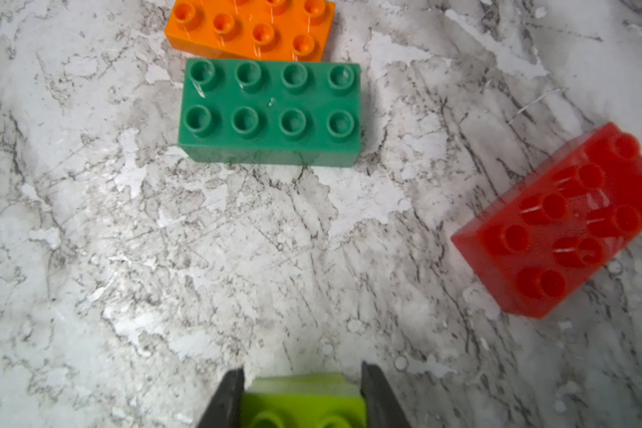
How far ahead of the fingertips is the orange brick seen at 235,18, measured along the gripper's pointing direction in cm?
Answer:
9.1 centimetres
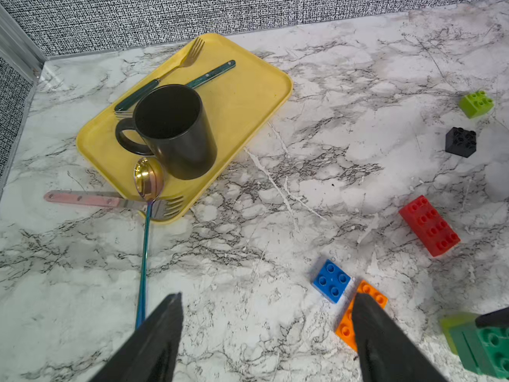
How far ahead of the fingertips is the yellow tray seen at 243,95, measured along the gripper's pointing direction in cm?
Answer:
36.1 centimetres
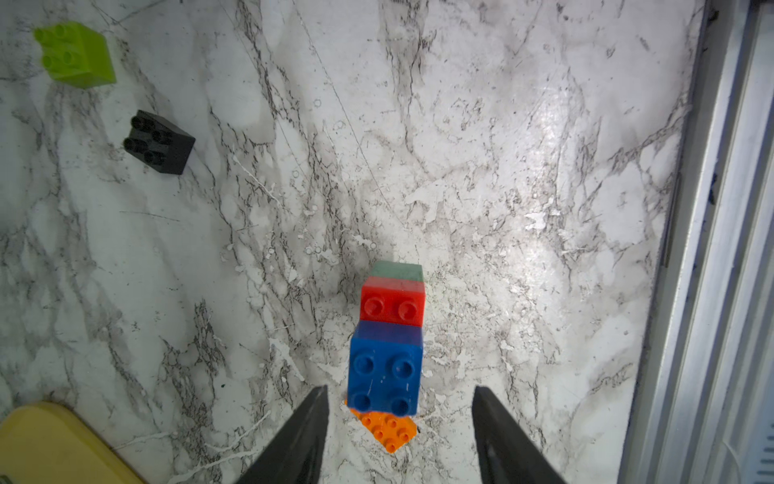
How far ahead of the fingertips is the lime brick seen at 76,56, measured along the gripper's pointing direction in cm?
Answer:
15.7 centimetres
